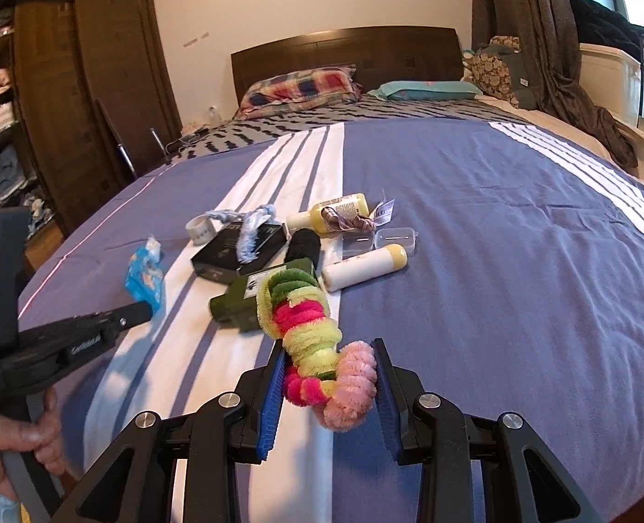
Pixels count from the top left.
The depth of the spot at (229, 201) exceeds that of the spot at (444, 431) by fourteen inches.
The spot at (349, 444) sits five inches from the camera.
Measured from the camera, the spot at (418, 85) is forty-six inches away.
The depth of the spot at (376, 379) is four inches.
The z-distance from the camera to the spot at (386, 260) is eight inches.
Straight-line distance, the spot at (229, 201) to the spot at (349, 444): sixteen inches.
